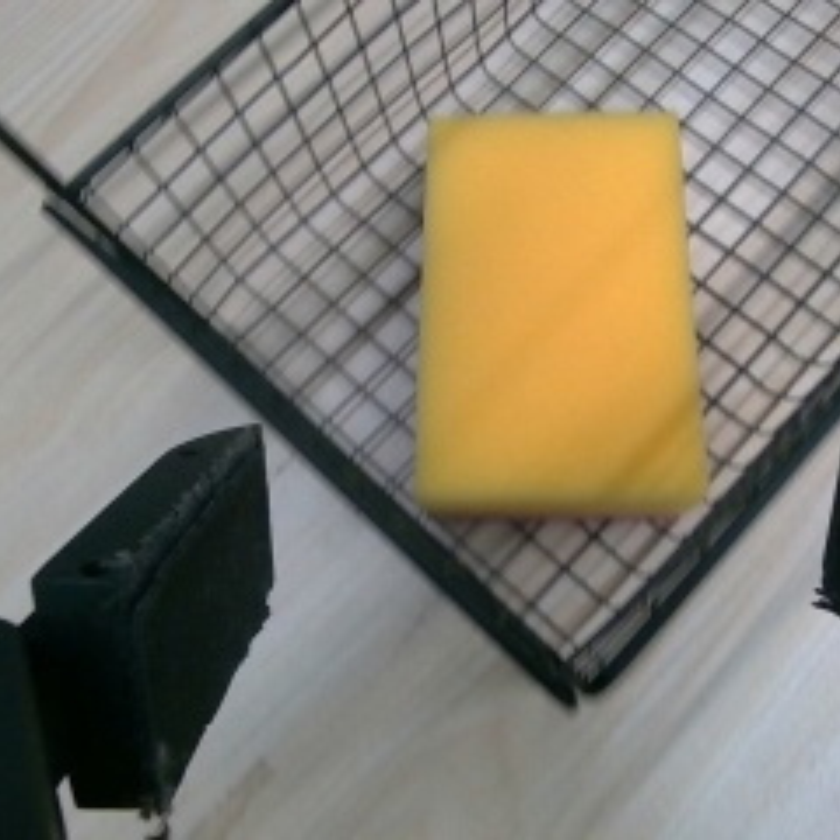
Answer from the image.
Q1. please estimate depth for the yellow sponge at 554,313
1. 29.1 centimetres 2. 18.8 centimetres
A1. 2

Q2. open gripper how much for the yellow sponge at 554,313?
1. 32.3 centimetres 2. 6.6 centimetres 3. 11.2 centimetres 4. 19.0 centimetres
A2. 2

